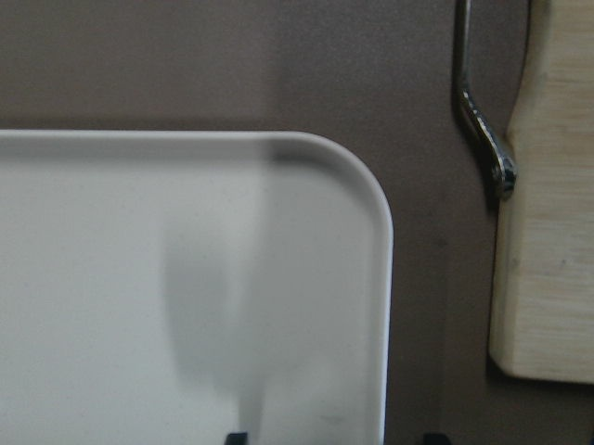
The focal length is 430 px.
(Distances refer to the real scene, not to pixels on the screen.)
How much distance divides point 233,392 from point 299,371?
0.027m

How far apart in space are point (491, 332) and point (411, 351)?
1.11 inches

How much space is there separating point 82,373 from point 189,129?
107 mm

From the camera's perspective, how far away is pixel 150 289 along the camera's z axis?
16.6 centimetres

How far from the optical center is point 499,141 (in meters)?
0.139

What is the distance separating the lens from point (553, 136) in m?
0.131

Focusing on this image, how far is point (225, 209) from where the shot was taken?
160 mm

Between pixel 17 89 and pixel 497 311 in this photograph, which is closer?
pixel 497 311

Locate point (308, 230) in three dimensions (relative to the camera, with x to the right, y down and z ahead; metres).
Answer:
(0.004, 0.003, 0.157)

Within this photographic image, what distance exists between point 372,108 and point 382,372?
0.094 metres

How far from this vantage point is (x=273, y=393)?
0.535 ft

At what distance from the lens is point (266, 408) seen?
16.4 cm

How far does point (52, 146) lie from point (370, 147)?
0.401ft

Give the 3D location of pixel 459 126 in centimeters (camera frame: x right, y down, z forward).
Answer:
(5.6, -3.3, 14.7)

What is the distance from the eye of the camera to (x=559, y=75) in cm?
12.9

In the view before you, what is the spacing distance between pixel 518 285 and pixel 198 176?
0.116 m

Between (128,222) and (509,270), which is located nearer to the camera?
(509,270)

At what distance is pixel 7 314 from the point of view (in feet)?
0.573

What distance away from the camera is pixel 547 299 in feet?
0.440

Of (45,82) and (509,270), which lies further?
(45,82)

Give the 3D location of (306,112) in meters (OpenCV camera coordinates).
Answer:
(0.003, -0.039, 0.154)
